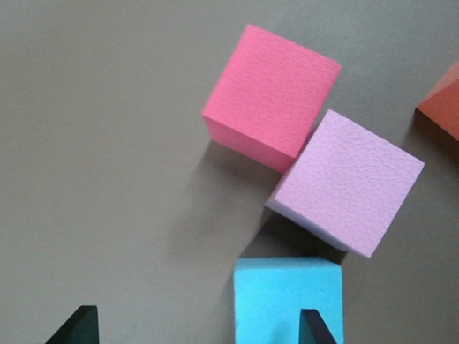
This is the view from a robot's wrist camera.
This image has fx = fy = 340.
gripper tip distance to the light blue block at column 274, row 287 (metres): 0.048
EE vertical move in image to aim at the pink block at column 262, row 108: up
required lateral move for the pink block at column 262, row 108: right
